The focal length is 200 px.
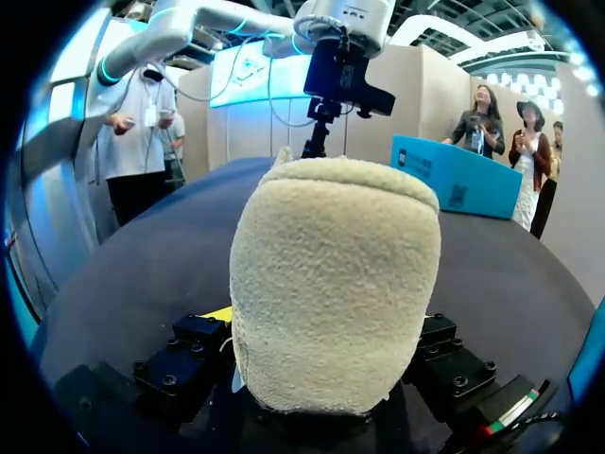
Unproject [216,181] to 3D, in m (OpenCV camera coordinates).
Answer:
(-0.277, -0.144, 0.492)

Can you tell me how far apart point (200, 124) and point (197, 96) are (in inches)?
13.11

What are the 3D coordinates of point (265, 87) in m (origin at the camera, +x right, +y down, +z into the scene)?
(-0.442, -1.272, 1.365)

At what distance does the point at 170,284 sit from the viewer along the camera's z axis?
0.514ft

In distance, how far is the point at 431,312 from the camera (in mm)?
143

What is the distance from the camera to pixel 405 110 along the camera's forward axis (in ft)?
4.394

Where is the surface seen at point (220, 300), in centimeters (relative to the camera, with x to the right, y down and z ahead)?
(-8.1, 5.8, 15.0)

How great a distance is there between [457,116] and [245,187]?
2043 mm

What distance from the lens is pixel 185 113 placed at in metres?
1.530

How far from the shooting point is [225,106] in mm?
1507

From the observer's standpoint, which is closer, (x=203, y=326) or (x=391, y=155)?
(x=203, y=326)

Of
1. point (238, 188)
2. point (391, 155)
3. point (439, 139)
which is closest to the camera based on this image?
point (238, 188)

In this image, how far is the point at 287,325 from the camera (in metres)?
0.049

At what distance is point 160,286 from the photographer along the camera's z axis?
0.152 meters

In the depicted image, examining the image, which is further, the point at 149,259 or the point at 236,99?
the point at 236,99

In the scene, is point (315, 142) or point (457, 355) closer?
point (457, 355)

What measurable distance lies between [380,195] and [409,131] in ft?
5.867

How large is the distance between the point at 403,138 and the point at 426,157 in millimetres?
164

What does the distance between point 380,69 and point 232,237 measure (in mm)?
1895

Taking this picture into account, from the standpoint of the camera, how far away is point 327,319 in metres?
0.048

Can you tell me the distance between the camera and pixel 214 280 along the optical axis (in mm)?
170

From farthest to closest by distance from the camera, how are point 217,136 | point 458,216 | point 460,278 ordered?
point 217,136
point 458,216
point 460,278

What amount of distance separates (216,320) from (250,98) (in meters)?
1.918
